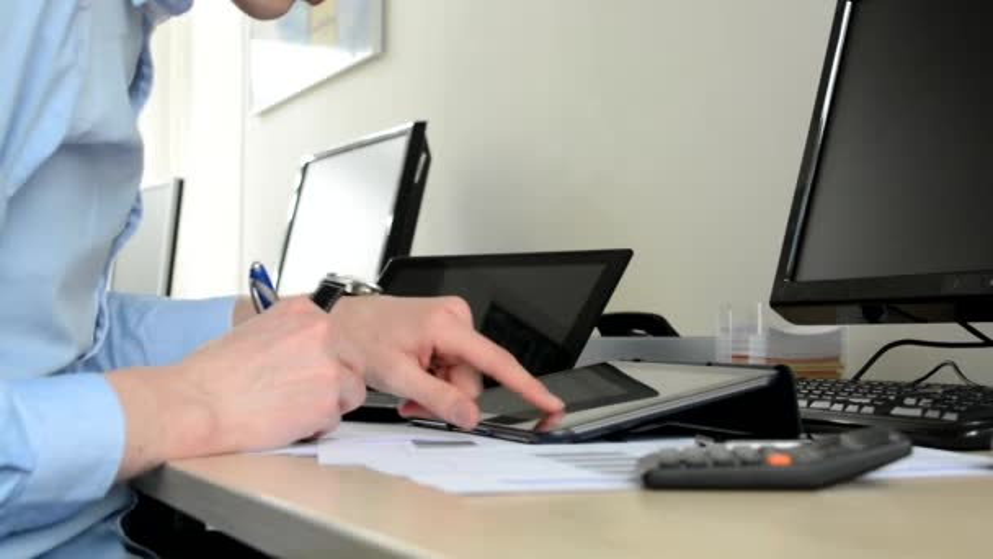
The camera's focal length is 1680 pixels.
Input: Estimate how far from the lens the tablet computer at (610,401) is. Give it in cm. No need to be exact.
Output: Depth: 115 cm.
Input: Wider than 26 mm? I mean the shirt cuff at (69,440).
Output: Yes
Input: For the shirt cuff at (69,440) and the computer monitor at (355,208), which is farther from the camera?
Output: The computer monitor, by depth.
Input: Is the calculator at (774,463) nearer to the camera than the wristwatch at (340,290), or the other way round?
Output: Pretty sure it's the calculator.
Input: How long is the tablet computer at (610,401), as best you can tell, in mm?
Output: My estimate is 246 mm.
